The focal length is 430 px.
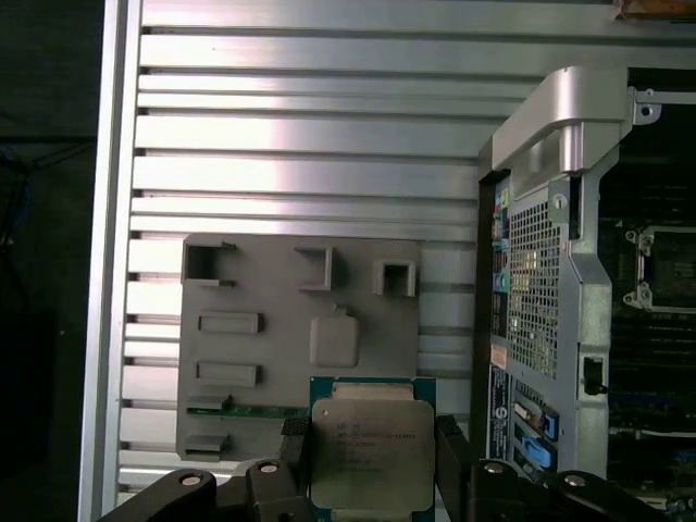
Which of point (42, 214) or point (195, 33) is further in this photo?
point (42, 214)

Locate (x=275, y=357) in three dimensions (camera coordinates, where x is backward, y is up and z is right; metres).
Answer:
(-0.395, -0.084, -0.064)

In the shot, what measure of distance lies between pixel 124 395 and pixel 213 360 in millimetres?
95

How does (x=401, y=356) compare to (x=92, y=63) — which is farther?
(x=92, y=63)

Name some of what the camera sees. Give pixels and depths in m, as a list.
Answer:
- grey fixture (299, 337): 0.395 m

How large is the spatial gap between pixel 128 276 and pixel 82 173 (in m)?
1.087

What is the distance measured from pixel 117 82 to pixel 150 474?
0.376 meters

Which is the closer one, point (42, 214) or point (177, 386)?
point (177, 386)

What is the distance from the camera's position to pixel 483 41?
1.333 ft

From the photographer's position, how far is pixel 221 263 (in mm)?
400

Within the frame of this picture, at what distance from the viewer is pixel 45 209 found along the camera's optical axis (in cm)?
128.4

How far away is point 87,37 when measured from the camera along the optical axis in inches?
51.25

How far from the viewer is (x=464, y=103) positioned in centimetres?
40.5

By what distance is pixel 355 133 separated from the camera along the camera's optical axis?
407mm

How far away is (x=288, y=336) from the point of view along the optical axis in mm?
396

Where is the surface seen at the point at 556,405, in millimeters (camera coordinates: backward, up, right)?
(-252, -82, 123)

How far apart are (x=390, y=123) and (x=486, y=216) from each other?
0.125 meters

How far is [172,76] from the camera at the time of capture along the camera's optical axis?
415 mm
